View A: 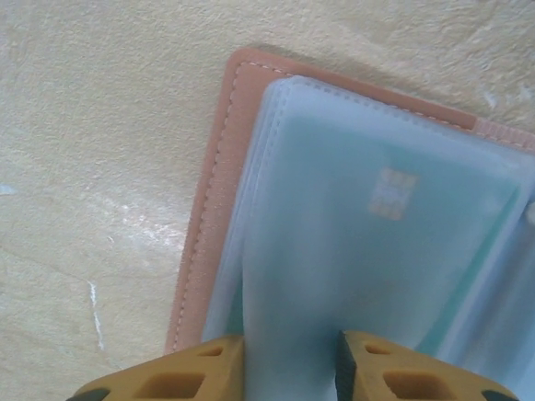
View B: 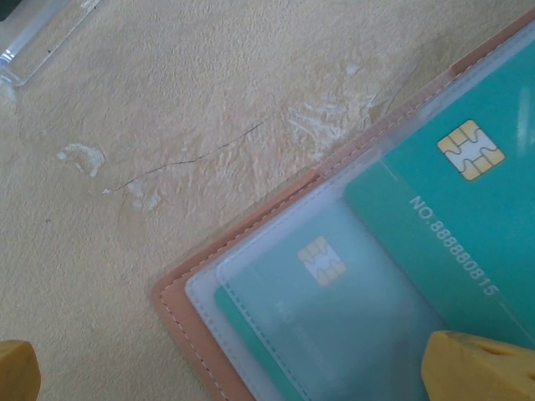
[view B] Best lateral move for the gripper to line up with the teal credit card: right.
